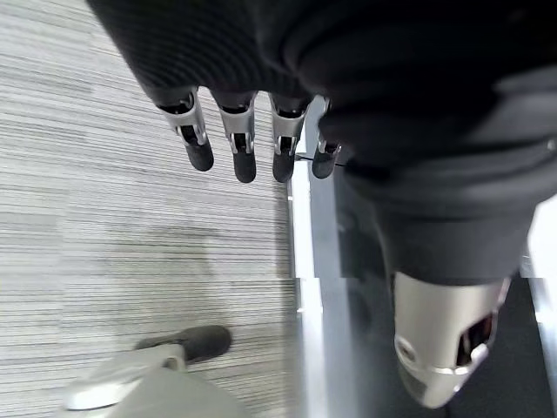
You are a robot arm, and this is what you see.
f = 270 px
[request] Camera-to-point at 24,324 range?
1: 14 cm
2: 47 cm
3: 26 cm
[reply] 2: 47 cm
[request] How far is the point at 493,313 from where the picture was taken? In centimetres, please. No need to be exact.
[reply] 7 cm
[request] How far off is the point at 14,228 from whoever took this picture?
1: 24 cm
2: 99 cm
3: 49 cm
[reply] 3: 49 cm
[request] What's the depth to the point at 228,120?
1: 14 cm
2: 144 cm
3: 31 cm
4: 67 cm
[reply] 1: 14 cm
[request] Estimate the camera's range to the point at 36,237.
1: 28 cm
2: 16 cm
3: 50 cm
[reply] 3: 50 cm
